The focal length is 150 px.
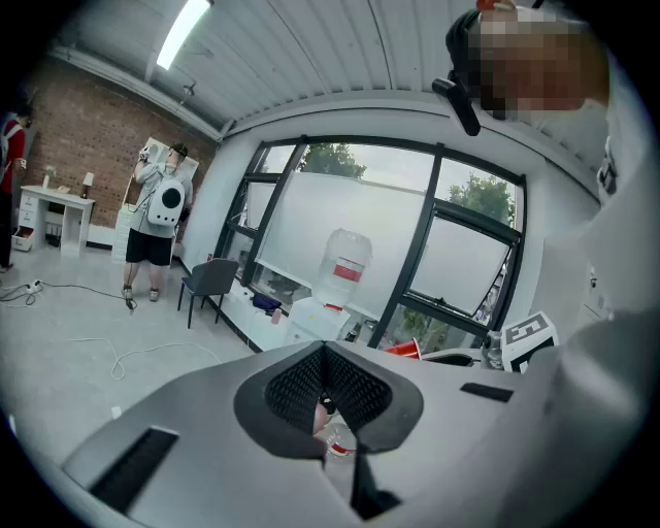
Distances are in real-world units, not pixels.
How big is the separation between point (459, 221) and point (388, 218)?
648mm

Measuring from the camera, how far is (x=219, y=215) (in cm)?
209.3

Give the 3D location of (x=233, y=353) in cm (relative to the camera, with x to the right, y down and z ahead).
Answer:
(-89.8, 82.9, 121.8)

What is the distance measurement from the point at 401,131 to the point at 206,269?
7.413 ft

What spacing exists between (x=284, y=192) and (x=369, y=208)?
113.9 centimetres

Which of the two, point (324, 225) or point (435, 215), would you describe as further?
point (324, 225)

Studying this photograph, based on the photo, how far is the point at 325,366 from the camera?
0.10m

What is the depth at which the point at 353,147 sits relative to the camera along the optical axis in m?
1.60

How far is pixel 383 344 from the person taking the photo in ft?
4.17

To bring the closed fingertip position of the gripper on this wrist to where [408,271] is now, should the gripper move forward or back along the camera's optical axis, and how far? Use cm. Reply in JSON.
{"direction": "forward", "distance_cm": 104.7}

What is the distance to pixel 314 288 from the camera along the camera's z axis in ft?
2.88

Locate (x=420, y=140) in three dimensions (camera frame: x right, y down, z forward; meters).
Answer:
(0.948, -1.300, 1.224)

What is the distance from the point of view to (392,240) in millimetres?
1336

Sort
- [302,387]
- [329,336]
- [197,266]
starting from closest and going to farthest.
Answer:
[302,387]
[329,336]
[197,266]

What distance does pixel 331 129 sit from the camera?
155.4 centimetres

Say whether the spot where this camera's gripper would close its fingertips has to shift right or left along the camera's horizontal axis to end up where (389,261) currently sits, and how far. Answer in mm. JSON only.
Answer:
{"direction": "right", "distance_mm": 528}

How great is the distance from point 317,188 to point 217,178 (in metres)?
1.88

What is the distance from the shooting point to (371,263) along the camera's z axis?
1.39 metres

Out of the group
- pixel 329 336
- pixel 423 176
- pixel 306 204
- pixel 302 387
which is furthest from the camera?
pixel 306 204

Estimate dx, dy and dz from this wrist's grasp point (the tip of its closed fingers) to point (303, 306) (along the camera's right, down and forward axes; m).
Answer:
(-0.145, 0.171, 0.711)

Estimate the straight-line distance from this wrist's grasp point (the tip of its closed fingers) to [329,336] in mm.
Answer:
720

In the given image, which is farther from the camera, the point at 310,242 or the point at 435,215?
the point at 310,242

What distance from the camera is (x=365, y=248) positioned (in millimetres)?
819

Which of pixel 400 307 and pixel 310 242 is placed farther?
pixel 310 242

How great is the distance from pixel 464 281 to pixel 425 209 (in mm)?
731

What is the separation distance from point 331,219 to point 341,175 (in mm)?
542

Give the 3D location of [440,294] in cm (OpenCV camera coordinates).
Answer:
(100.2, 26.1, 121.0)
